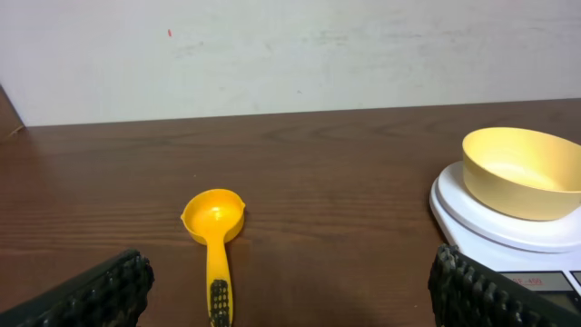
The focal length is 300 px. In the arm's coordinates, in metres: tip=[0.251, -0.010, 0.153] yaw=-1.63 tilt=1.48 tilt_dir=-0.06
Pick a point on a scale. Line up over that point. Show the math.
Scale: pixel (529, 249)
Where the gripper would land: below the picture
Offset right in the picture ≈ 0.205 m
Offset up in the picture ≈ 0.117 m
Picture right, in the arm's axes = (cos(yaw), sin(yaw)) = (cos(-1.63), sin(-1.63)) = (-0.059, -0.998)
Picture up, in the arm's axes = (-sin(yaw), cos(yaw)) = (0.998, -0.059)
Move = offset right * picture right + offset up * picture up = 0.205 * (-0.059, -0.998) + 0.117 * (0.998, -0.059) = (0.105, -0.211) m
Target = tip + move = (0.251, -0.010) + (0.105, -0.211) = (0.356, -0.221) m
Distance to move = sqrt(0.105^2 + (-0.211)^2) = 0.236 m
Lined up already (within 0.02 m)? 0.236 >= 0.02, so no
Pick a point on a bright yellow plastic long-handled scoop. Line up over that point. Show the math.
Bright yellow plastic long-handled scoop: pixel (212, 216)
Where the gripper would land: below the picture
Offset right in the picture ≈ -0.095 m
Offset up in the picture ≈ 0.191 m
Picture right, in the arm's axes = (cos(yaw), sin(yaw)) = (cos(-1.63), sin(-1.63)) = (-0.059, -0.998)
Picture up, in the arm's axes = (-sin(yaw), cos(yaw)) = (0.998, -0.059)
Move = offset right * picture right + offset up * picture up = -0.095 * (-0.059, -0.998) + 0.191 * (0.998, -0.059) = (0.196, 0.084) m
Target = tip + move = (0.251, -0.010) + (0.196, 0.084) = (0.447, 0.074) m
Distance to move = sqrt(0.196^2 + 0.084^2) = 0.213 m
Lined up already (within 0.02 m)? 0.213 >= 0.02, so no
